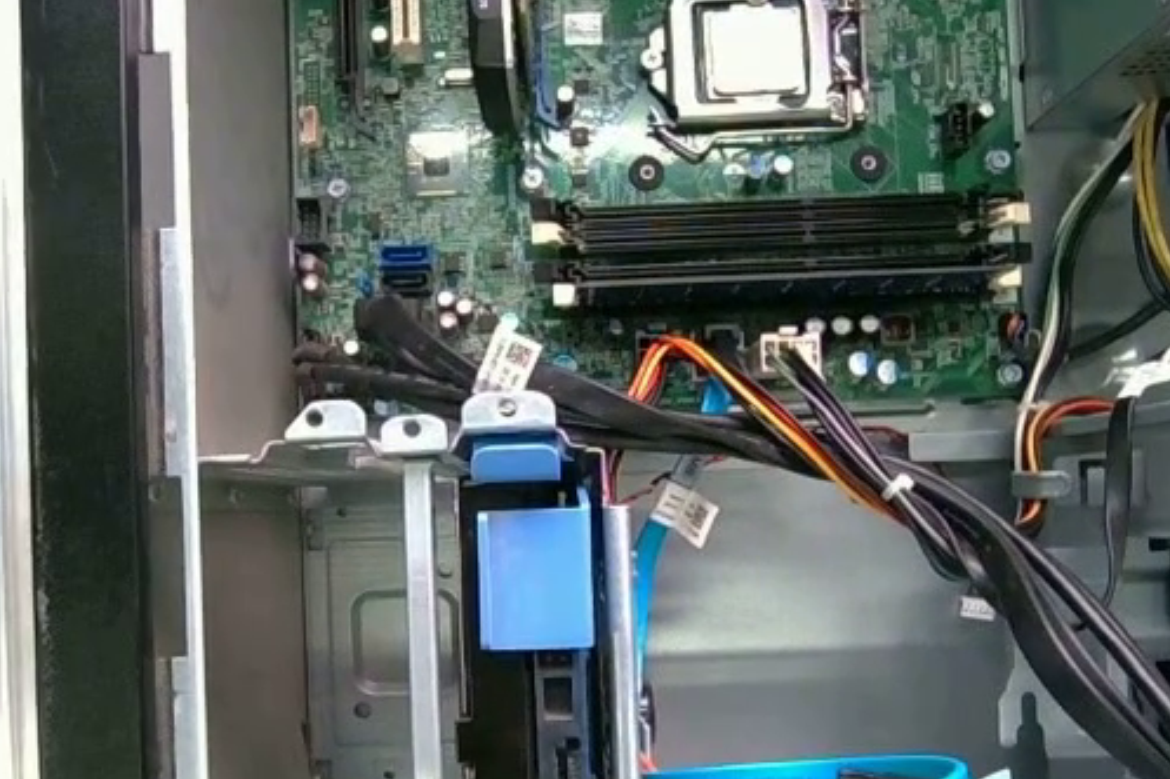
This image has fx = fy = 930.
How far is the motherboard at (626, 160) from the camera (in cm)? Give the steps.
Real size ≈ 24.5 cm
Opposite edges: (295, 160), (1018, 160)
Size in the image = 1018 - 295 = 723 px
Distance from the camera = focal length · real size / size in the image = 930 · 24.5 / 723 = 31.5 cm
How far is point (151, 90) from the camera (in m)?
0.164
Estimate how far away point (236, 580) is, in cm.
25.5
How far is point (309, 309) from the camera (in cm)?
31.6
